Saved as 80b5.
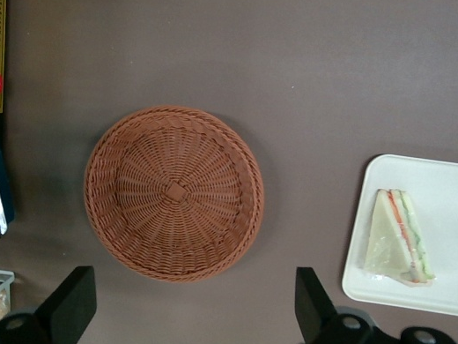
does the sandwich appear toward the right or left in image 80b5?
Right.
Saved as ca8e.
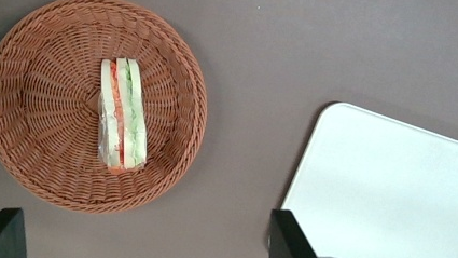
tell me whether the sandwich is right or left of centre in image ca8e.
Left.
